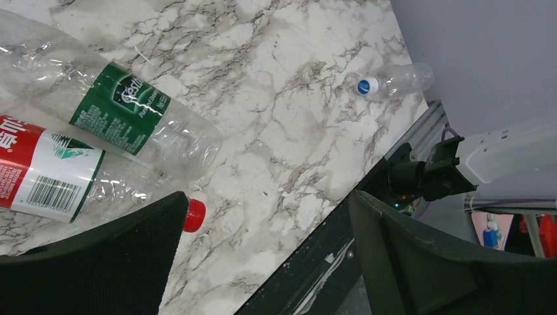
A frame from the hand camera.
range to the label at pixel (122, 106) from gripper tips ... 15.6 centimetres
